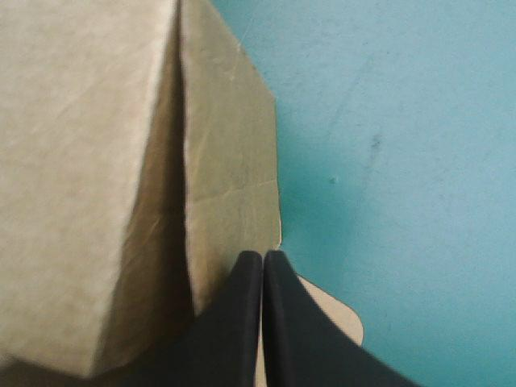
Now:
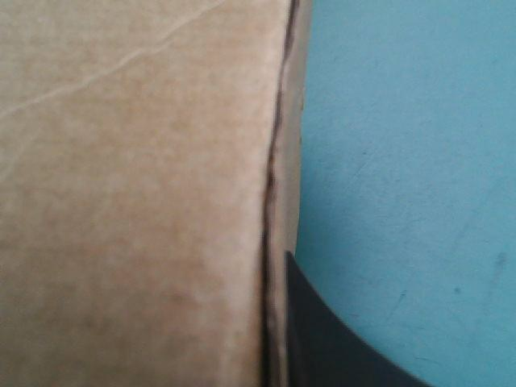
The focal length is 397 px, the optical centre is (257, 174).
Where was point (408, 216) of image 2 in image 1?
[279, 108]
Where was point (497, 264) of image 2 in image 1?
[372, 146]
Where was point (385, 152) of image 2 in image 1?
[251, 42]
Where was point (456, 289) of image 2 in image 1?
[333, 178]
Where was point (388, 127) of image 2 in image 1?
[251, 14]
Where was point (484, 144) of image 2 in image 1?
[353, 19]
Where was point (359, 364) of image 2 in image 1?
on the gripper
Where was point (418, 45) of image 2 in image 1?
out of view
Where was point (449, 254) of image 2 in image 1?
[323, 142]
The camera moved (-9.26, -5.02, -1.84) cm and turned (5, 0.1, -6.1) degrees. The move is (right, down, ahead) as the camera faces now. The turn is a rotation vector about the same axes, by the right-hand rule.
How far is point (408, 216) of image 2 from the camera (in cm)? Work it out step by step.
Same point in image 1: (279, 108)
Lens distortion: small
Without the rotation = (279, 108) rotated by (-5, -0.1, 6.1) degrees = (283, 146)
Disparity in x = 283 - 408 = -125 px
Pixels from centre = 283 - 257 = 26 px
Depth = (focal length * move right - pixels from centre * move ahead) / disparity = (397 * (-9.26) - 26 * (-1.84)) / (-125) = (-3676.22 - (-47.84)) / (-125) = -3628.38 / (-125) = 29.0 cm
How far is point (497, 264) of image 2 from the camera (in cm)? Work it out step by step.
Same point in image 1: (372, 146)
Lens distortion: small
Without the rotation = (372, 146) rotated by (-5, -0.1, 6.1) degrees = (372, 193)
Disparity in x = 372 - 497 = -125 px
Pixels from centre = 372 - 257 = 115 px
Depth = (focal length * move right - pixels from centre * move ahead) / disparity = (397 * (-9.26) - 115 * (-1.84)) / (-125) = (-3676.22 - (-211.6)) / (-125) = -3464.62 / (-125) = 27.7 cm
